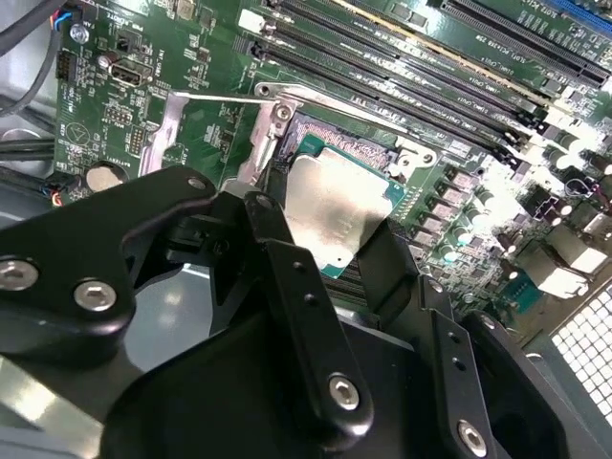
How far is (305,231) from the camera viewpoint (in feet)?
0.512

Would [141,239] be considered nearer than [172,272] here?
Yes

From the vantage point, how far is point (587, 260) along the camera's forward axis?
20.9 cm

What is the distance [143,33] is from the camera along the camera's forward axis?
0.173 m

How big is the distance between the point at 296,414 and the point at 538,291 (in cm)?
23.5

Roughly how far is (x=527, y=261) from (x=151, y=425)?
242mm

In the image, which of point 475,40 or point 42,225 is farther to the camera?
point 475,40

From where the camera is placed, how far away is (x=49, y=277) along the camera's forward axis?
0.062 m

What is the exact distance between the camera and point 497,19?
162 millimetres

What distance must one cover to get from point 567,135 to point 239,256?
190 mm

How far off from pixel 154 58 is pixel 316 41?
0.078 m

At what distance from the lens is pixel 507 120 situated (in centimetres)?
19.0

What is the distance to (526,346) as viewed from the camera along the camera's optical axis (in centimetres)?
24.3

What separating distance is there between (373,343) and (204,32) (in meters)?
0.157

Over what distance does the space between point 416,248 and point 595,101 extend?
0.385ft

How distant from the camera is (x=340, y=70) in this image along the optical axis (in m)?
0.180

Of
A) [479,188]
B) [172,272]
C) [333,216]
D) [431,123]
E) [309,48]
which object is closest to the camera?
[172,272]

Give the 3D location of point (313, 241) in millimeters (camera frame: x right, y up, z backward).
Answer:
(4, -6, -159)

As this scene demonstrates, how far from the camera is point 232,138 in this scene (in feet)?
0.657

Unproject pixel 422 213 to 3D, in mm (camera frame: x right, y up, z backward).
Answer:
(70, 8, -224)

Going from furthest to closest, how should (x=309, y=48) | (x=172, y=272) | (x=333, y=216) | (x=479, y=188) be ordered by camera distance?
(x=479, y=188) → (x=309, y=48) → (x=333, y=216) → (x=172, y=272)

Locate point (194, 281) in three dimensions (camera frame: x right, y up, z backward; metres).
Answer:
(-0.068, -0.034, -0.236)

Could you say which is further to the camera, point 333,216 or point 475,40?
point 475,40
